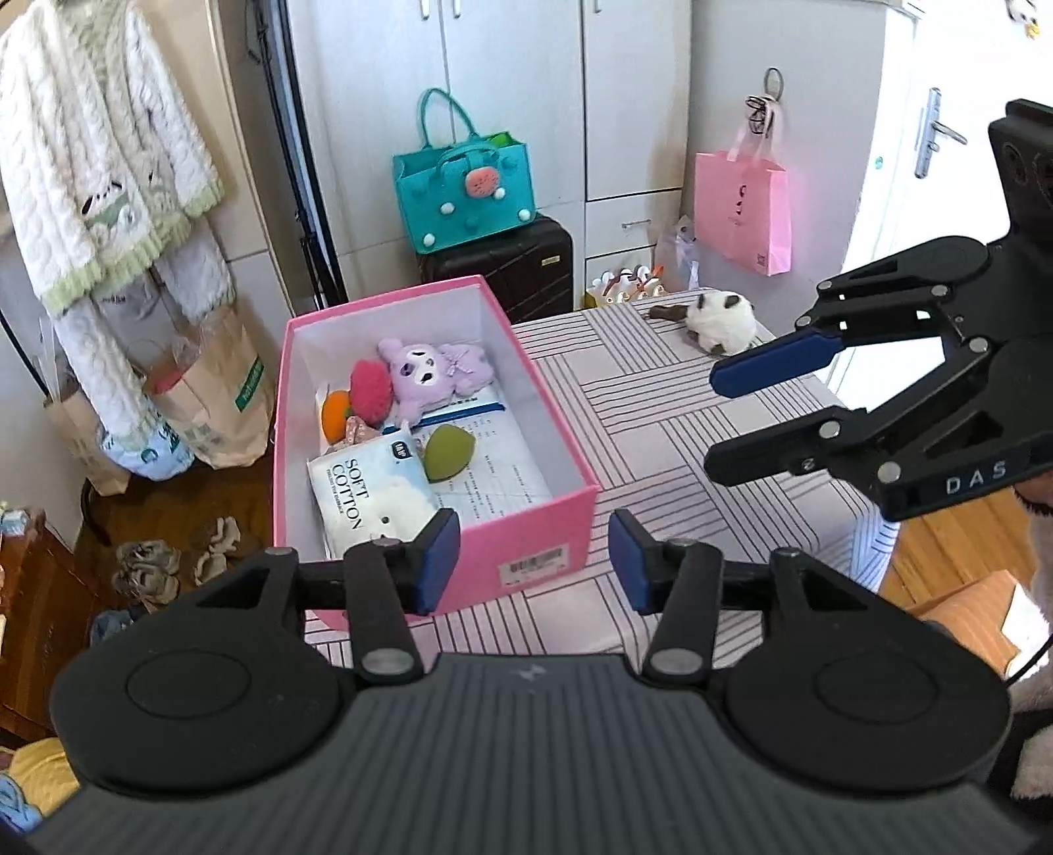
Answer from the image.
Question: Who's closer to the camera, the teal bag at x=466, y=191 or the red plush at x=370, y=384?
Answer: The red plush

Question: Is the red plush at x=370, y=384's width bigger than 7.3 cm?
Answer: No

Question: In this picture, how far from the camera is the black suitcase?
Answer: 109.8 cm

